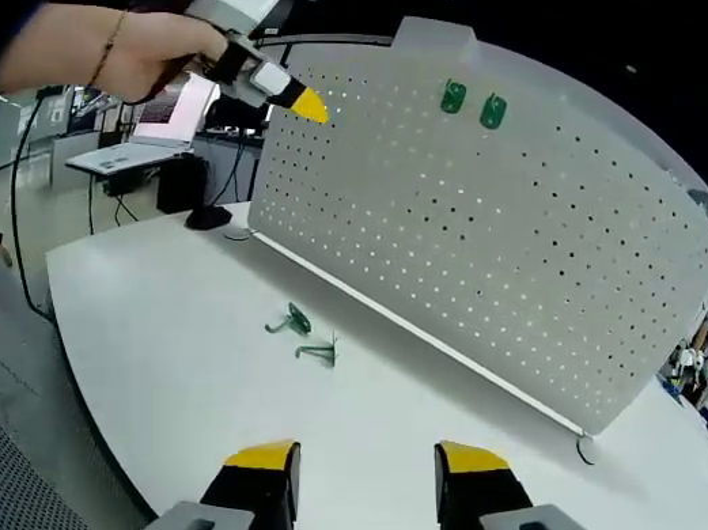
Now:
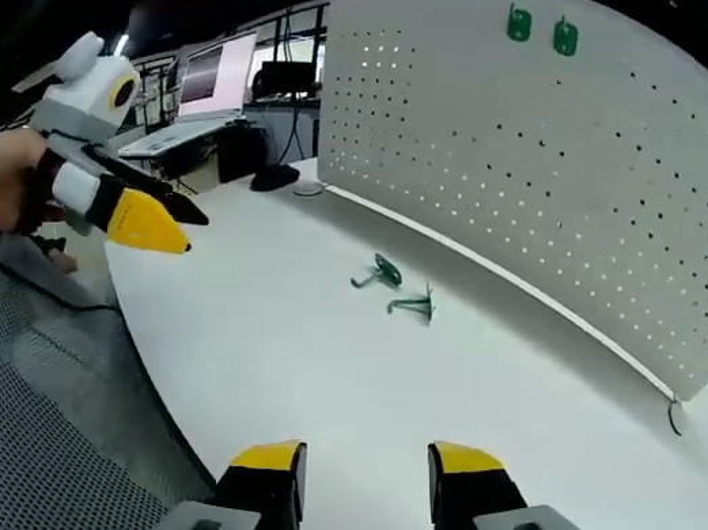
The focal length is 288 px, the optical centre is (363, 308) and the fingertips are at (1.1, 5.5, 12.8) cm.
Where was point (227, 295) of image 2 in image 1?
[155, 325]
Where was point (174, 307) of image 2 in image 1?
[107, 329]
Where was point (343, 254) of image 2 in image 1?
[260, 300]
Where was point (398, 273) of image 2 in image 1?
[307, 322]
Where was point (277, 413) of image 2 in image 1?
[193, 441]
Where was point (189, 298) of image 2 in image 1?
[121, 322]
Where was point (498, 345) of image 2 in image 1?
[395, 389]
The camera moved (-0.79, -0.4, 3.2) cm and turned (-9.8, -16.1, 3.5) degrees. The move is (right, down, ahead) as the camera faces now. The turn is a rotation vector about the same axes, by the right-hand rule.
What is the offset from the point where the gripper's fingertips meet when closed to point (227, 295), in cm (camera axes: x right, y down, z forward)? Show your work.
Match in image 1: (155, 325)
Lens distortion: too large to triangulate
Depth ≈ 27.3 cm
Right of the camera ≈ -14.0 cm
Down from the camera ≈ -1.3 cm
Offset = (right, down, depth) - fingertips = (-14.0, -1.3, 27.3) - (1.1, 5.5, 12.8) = (-15.1, -6.8, 14.5) cm
If I closed now, would that point be between the fingertips? no
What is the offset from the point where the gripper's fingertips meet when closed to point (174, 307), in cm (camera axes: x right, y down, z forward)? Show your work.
Match in image 1: (107, 329)
Lens distortion: too large to triangulate
Depth ≈ 25.3 cm
Right of the camera ≈ -19.6 cm
Down from the camera ≈ -0.1 cm
Offset = (right, down, depth) - fingertips = (-19.6, -0.1, 25.3) - (1.1, 5.5, 12.8) = (-20.7, -5.6, 12.5) cm
If I closed now, would that point be between the fingertips? no
